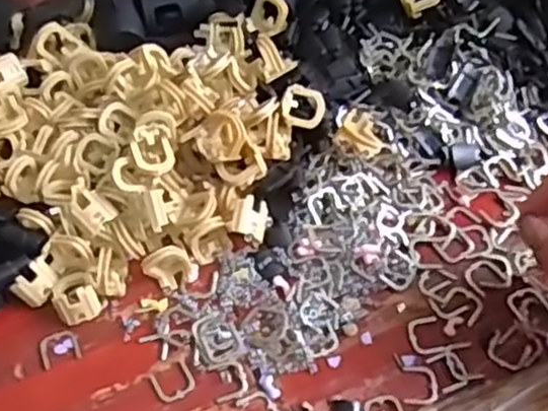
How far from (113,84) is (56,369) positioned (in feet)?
0.52

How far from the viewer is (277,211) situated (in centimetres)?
42.5

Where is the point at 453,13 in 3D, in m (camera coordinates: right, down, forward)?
(0.108, -0.115, 0.467)

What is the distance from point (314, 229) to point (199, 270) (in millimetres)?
66

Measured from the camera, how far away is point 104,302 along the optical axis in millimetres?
402

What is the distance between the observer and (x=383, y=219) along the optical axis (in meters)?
0.43

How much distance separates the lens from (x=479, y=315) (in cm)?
40.4

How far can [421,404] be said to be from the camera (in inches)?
14.91

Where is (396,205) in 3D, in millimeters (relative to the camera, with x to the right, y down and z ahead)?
(68, 0, 432)

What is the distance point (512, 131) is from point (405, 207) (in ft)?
0.27

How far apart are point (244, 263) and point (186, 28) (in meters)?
0.16

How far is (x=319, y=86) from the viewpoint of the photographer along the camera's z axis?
442 millimetres

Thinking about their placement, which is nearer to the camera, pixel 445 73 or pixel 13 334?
pixel 13 334

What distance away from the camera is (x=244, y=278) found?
0.41m

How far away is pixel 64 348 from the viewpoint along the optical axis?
1.282ft

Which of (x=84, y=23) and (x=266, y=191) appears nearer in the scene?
(x=266, y=191)

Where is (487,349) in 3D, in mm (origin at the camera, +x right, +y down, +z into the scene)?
(108, 72, 396)

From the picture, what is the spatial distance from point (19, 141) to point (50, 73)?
0.161 feet

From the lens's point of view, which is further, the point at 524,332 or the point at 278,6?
the point at 278,6

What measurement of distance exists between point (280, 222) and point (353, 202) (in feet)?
0.14

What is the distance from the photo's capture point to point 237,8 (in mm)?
470
